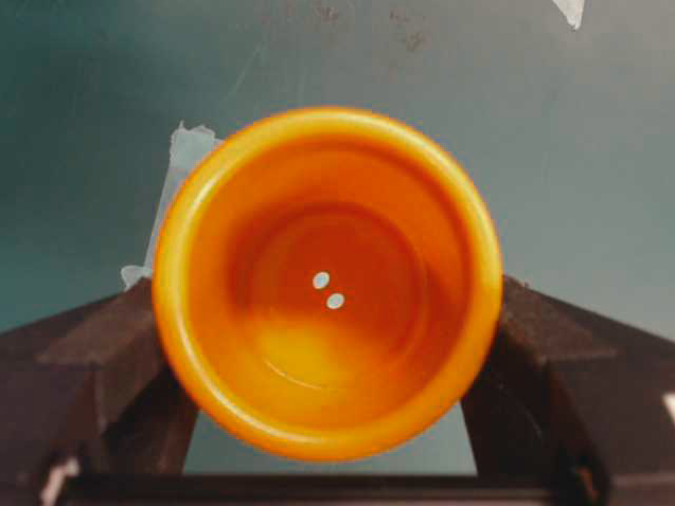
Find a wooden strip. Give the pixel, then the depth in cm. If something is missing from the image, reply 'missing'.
missing
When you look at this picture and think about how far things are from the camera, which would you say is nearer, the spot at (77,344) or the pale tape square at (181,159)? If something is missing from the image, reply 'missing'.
spot at (77,344)
